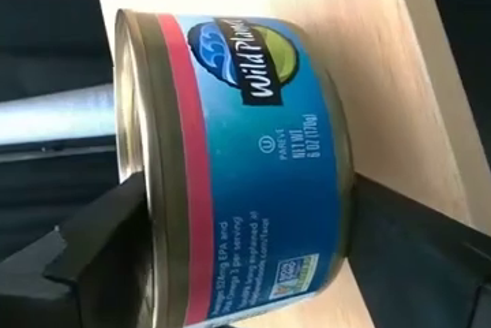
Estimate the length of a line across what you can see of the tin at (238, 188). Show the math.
True size ≈ 6.7 cm
Edges: (216, 17), (254, 312)
Size in pixels = √((254 − 216)² + (312 − 17)²) = 297 px
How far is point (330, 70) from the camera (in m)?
0.130
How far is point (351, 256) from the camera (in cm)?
9.8
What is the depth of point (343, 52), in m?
0.125
